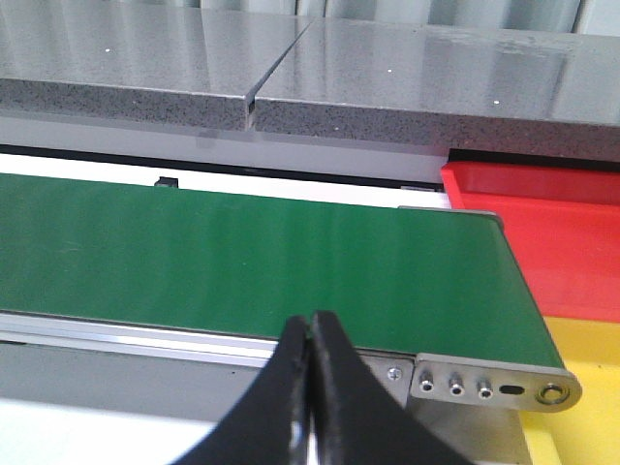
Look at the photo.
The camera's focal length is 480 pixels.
1. How far are the fingers' ends from the yellow tray located at column 591, row 349?
Approx. 289 mm
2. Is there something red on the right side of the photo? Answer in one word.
Yes
3. Along the tool's pointing axis, how far past the tip is the red tray located at column 552, row 232?
Approx. 349 mm
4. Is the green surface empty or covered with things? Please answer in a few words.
It's empty.
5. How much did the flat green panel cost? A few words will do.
Can't tell from the photo.
